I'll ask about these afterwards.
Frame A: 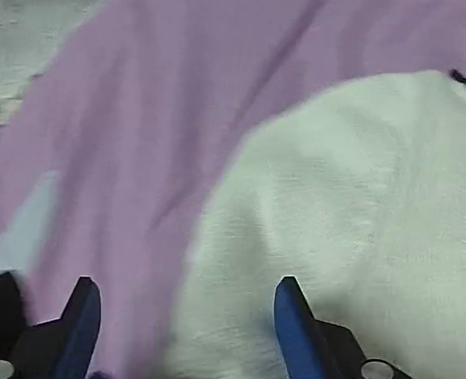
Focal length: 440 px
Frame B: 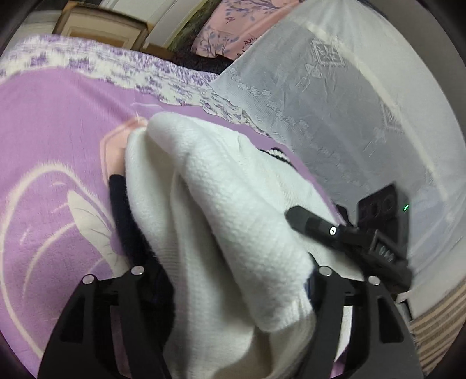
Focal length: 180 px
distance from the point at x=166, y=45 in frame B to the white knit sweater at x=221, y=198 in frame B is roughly 146.3 centimeters
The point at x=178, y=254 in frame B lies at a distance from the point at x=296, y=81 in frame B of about 87.8 centimeters.
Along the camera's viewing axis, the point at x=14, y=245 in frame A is 39.1 centimeters out.
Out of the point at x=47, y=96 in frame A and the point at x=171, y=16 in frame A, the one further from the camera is the point at x=47, y=96 in frame A.
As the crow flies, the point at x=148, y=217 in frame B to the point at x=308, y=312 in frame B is 9.5 centimeters.
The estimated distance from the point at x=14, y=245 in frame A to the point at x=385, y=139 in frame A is 35.6 centimeters.
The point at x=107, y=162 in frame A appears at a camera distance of 36.9 centimeters.
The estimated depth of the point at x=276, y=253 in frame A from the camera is 17.8 centimeters.
